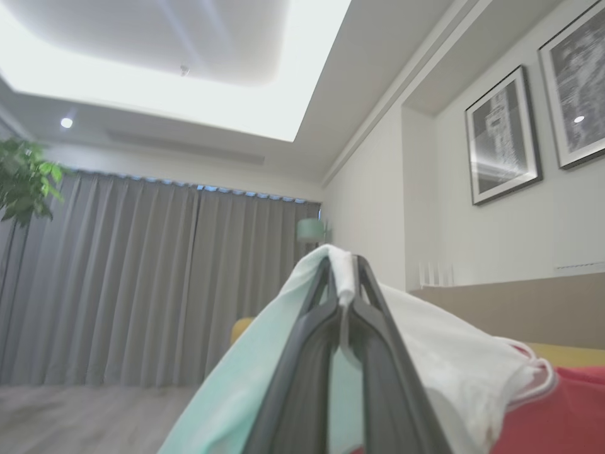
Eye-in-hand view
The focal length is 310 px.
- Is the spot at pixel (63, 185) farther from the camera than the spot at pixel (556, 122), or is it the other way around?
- the spot at pixel (63, 185)
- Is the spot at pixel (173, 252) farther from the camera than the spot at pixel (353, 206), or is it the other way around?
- the spot at pixel (173, 252)
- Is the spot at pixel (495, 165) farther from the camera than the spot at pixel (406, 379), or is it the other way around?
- the spot at pixel (495, 165)
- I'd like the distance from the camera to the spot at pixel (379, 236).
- 2.19 m
